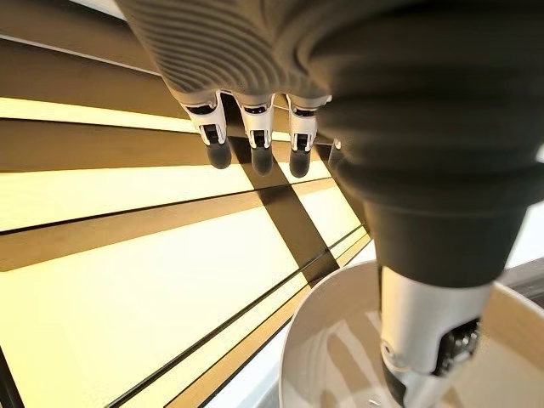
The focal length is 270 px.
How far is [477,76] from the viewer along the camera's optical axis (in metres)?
0.05

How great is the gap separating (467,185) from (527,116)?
0.049 feet

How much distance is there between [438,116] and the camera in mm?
50

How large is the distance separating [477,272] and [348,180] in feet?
0.12

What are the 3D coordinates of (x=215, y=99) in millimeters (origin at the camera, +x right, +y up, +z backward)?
(-30, 58, -128)

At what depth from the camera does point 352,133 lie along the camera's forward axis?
0.200ft

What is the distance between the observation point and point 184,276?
0.65m

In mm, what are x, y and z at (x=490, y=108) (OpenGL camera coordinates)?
(38, 20, -48)

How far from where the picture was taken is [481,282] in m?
0.07

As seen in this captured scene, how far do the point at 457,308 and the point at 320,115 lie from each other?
61 millimetres

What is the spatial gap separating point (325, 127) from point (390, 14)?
1.00 inches

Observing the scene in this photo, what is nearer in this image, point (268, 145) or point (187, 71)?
point (187, 71)

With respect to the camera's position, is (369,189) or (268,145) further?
(268,145)

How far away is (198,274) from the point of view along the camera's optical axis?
0.68 metres

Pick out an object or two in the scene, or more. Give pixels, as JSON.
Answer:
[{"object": "plate", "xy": [341, 341]}]

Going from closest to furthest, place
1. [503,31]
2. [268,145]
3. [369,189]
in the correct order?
[503,31], [369,189], [268,145]

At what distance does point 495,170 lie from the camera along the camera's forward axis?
5.3cm

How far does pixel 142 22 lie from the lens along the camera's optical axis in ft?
0.23
